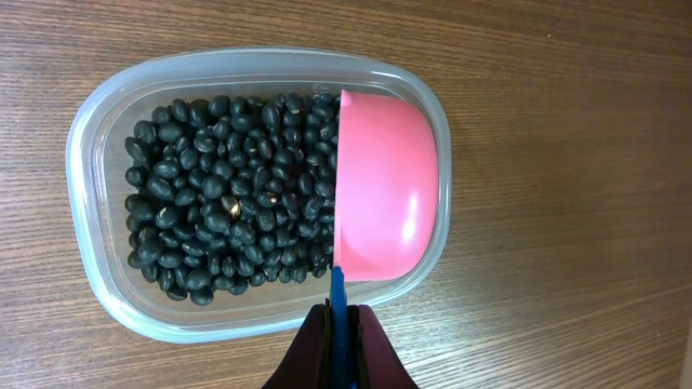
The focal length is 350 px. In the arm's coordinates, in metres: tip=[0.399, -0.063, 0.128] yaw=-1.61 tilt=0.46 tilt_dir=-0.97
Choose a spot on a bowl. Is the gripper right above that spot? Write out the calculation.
Bowl: at (253, 70)
Spot straight below the gripper: (282, 242)
Offset right in the picture ~ -0.013 m
Offset up in the picture ~ 0.075 m
Picture right, in the arm's axes = (cos(yaw), sin(yaw)) = (cos(-1.61), sin(-1.61)) = (-0.039, -0.999)
Picture up, in the arm's axes = (-sin(yaw), cos(yaw)) = (0.999, -0.039)
Move = offset right * picture right + offset up * picture up = -0.013 * (-0.039, -0.999) + 0.075 * (0.999, -0.039) = (0.075, 0.010) m
New position = tip + move = (0.399, -0.063) + (0.075, 0.010) = (0.474, -0.053) m
Length of the move = sqrt(0.075**2 + 0.010**2) = 0.076 m
Lined up (within 0.02 m)? 0.076 >= 0.02, so no
